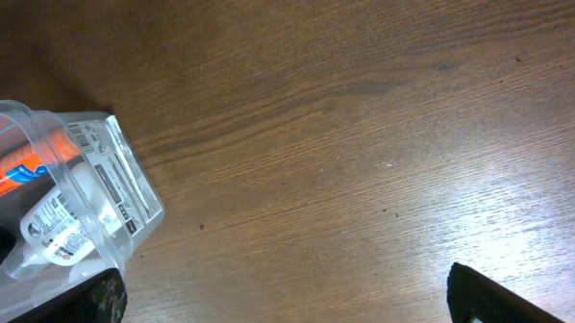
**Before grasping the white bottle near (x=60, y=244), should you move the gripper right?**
No

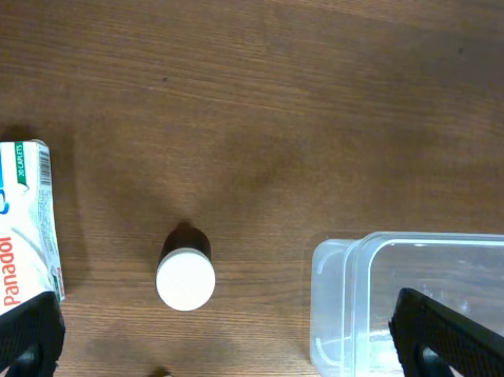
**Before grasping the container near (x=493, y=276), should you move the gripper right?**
Yes

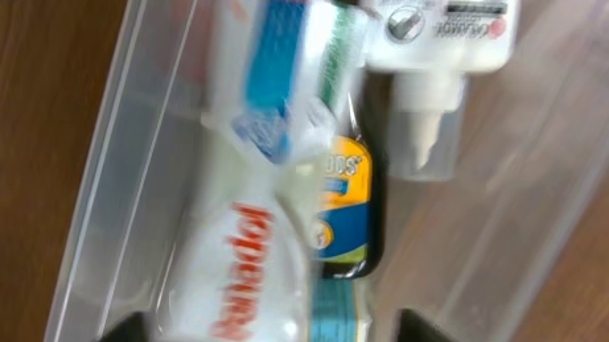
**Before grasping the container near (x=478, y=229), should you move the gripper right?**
Yes

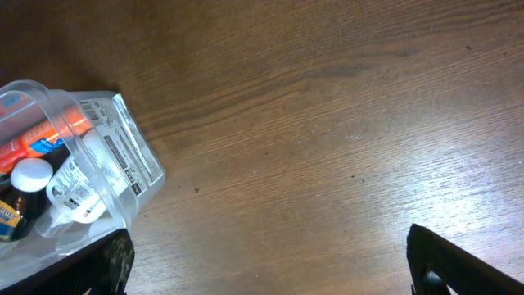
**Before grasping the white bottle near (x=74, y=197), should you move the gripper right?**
No

